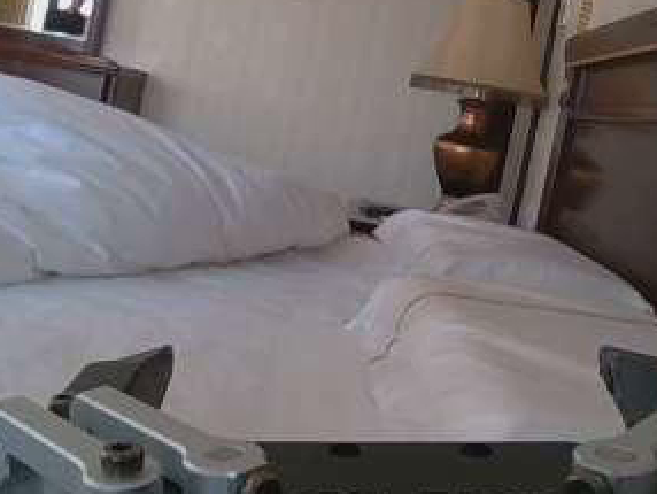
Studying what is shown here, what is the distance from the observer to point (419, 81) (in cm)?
286.6

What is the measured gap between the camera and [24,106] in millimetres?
1249

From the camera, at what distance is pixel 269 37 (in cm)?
409.2

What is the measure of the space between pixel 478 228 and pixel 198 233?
0.768m

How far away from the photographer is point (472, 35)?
2719 millimetres

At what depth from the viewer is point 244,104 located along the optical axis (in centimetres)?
414.1

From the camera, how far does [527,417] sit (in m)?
0.687

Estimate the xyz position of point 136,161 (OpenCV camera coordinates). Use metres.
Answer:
(-0.283, -0.128, 1.334)

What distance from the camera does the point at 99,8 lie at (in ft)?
13.273

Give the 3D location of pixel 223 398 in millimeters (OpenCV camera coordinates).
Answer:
(-104, 150, 923)

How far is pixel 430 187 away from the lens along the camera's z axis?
417.5cm

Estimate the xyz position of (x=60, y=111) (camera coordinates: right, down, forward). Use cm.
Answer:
(-38.4, -19.6, 128.8)

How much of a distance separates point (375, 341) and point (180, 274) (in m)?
0.414

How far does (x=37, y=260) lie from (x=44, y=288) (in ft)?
0.129

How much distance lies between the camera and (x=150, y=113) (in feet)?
13.596

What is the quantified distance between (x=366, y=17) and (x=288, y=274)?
268.7 centimetres

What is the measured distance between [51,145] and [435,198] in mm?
3062

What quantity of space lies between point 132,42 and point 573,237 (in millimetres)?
2642
